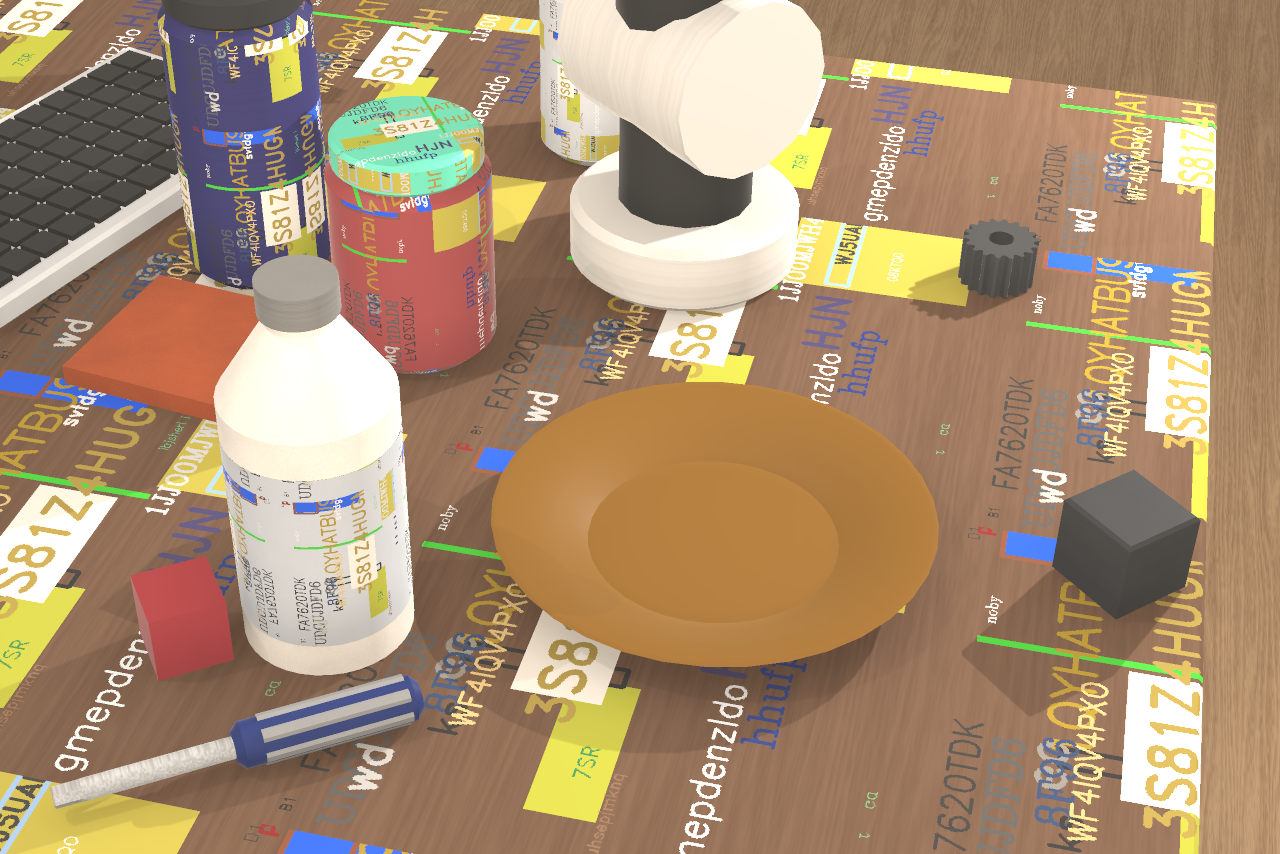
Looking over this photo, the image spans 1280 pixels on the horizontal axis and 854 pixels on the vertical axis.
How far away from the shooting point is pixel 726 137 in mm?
933

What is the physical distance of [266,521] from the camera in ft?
2.413

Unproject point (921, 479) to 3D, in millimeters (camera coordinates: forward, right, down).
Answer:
(851, 118, 22)

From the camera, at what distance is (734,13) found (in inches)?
35.42

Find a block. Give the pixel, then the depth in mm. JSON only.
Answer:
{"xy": [1125, 543], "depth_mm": 790}

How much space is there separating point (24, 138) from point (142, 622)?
397 mm

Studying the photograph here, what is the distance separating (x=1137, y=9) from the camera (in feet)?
9.785

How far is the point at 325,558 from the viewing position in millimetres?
743

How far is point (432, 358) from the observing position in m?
0.926

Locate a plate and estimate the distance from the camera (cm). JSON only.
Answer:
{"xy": [714, 524], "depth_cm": 84.8}

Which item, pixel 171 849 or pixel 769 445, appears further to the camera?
pixel 769 445

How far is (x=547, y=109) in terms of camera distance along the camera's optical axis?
1.083 metres

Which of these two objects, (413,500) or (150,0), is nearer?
(413,500)

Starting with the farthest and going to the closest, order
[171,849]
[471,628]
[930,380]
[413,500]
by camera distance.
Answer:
1. [930,380]
2. [413,500]
3. [471,628]
4. [171,849]

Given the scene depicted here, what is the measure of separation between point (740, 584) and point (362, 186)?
24.0cm

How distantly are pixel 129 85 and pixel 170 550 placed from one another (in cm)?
38.5

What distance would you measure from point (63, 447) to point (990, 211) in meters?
0.485

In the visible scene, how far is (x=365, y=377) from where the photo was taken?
2.370 feet

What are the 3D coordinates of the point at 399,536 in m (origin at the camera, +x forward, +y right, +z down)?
(0.765, -0.091, 0.041)
